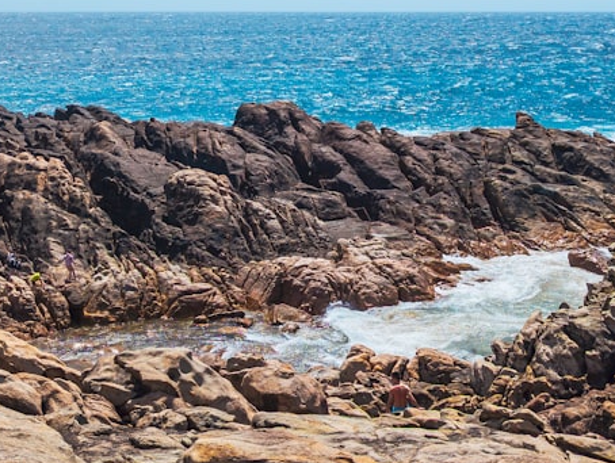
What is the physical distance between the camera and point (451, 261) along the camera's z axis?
36631mm

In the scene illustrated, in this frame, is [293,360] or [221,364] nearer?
[221,364]

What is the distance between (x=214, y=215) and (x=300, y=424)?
2306 cm

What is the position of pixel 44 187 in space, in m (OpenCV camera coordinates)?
(-10.46, -1.77, 37.24)

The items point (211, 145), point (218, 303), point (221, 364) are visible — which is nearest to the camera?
point (221, 364)

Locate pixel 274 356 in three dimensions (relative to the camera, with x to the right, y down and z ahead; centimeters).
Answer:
(-96, 373, 2764)

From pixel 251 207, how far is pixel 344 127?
10259mm

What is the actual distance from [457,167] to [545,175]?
164 inches

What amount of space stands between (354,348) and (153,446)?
12.7m

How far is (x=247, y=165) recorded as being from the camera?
4186 centimetres

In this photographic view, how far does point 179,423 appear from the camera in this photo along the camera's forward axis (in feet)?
46.9

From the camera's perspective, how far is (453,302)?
105 feet

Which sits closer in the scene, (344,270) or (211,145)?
(344,270)

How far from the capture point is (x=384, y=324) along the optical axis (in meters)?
30.2

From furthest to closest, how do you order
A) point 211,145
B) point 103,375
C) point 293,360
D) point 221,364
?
1. point 211,145
2. point 293,360
3. point 221,364
4. point 103,375

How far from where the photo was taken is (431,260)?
3552 centimetres

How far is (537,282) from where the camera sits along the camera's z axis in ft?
110

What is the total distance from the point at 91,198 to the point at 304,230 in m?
8.73

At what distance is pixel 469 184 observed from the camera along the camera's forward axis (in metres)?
42.5

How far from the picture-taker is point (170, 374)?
16935 millimetres

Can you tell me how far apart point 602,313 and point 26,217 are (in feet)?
75.6

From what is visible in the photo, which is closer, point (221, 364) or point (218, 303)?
point (221, 364)

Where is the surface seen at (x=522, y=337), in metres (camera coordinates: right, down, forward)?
(4.95, 2.44, 20.99)
